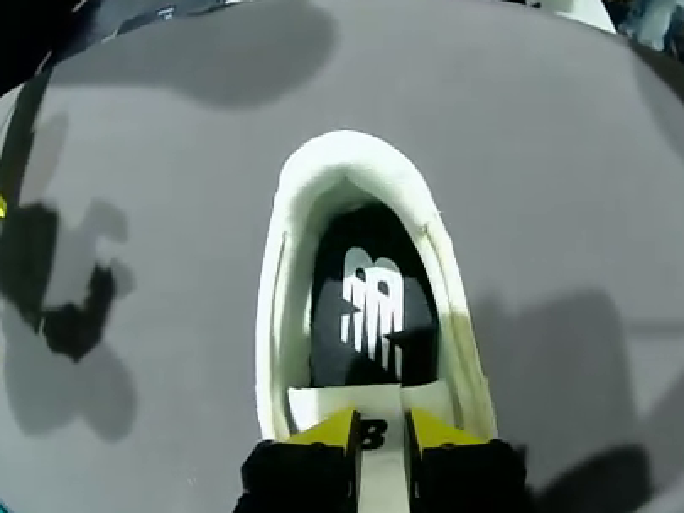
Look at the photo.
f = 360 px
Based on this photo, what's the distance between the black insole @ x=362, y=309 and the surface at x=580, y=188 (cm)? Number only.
17.5

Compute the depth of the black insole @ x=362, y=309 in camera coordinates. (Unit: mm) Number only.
166

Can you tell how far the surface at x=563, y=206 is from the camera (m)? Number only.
0.204

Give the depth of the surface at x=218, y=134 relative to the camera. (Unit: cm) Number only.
25.1

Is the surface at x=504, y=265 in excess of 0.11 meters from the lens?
Yes

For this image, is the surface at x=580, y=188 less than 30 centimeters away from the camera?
Yes

